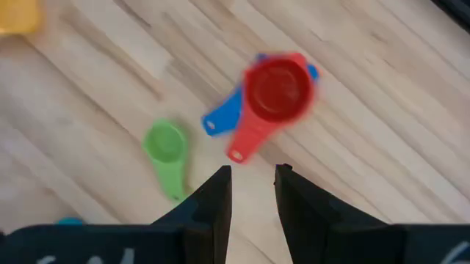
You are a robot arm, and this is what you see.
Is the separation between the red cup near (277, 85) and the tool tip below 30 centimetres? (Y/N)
Y.
